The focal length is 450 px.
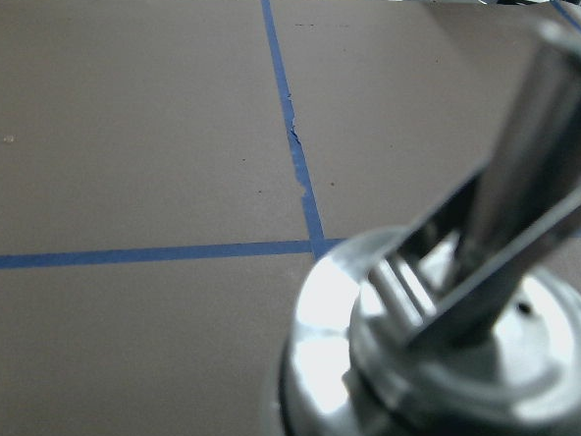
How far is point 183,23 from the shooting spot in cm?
49.3

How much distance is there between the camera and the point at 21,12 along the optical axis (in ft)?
1.558

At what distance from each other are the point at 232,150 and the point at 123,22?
0.795ft

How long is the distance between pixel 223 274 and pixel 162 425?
9.0 centimetres

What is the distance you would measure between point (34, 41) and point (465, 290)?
47.2 cm

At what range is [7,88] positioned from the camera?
1.252ft

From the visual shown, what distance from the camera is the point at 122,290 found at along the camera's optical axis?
260 millimetres

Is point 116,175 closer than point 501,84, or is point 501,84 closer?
point 116,175

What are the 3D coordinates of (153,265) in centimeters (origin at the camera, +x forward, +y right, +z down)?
(27.4, -8.3, 2.9)

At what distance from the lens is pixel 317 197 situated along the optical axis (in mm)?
327

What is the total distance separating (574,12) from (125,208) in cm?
64.6

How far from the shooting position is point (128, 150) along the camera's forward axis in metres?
0.342

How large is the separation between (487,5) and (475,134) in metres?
0.314

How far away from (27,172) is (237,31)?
0.274m

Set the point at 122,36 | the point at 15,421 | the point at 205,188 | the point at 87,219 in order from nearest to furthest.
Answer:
the point at 15,421
the point at 87,219
the point at 205,188
the point at 122,36

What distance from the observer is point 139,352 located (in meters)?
0.236

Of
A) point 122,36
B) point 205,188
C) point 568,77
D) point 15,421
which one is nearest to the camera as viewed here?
point 568,77

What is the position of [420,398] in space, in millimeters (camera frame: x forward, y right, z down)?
(134, 38, 53)

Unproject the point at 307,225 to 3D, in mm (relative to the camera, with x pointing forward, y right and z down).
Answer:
(308, 12, 5)

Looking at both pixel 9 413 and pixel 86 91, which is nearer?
pixel 9 413

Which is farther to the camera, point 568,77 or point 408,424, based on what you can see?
point 408,424

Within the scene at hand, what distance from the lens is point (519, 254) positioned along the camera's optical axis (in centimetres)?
12.0

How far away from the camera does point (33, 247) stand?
0.274m
